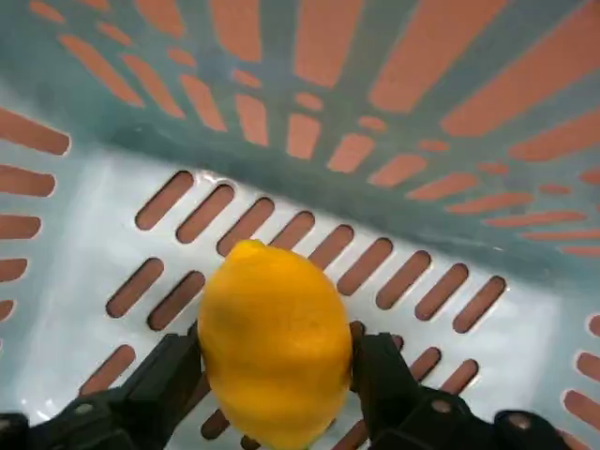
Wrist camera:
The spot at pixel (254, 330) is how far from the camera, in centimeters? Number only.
13.2
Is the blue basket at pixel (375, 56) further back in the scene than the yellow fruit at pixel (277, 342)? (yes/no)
no
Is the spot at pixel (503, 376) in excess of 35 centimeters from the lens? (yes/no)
no
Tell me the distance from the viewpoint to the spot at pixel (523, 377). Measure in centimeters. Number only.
19.4
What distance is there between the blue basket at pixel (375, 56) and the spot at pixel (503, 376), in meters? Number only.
0.191
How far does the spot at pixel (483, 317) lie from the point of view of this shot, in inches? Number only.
7.6
